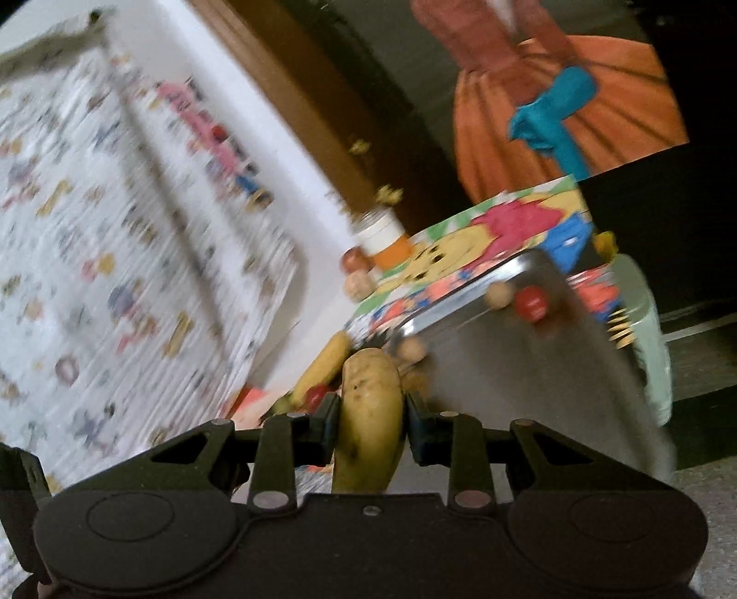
What is the distance between the camera and the yellow banana at (371, 415) (millimeters)? No need to be exact. 118 mm or so.
Of the two, the point at (484, 303) and the pale stool at (645, 332), which is closest to the camera? The point at (484, 303) is nearer the lens.
At what distance from the camera does the point at (416, 277) appear (millimeters)? No need to be exact. I'd estimate 538 mm.
Distance from camera: which is greater, the point at (395, 139) or the point at (230, 165)? The point at (395, 139).
Which one is less deep in the scene, the point at (526, 143) or the point at (377, 418)? It looks like the point at (377, 418) is nearer.
Kindly provide the distance between the pale stool at (645, 332) and the yellow banana at (371, 415). (in millimeters) No need to be exact. roughly 668 mm
Estimate how far from the lens the point at (453, 77) is. (in millimeters) No need to be exact. Estimated at 624 mm.
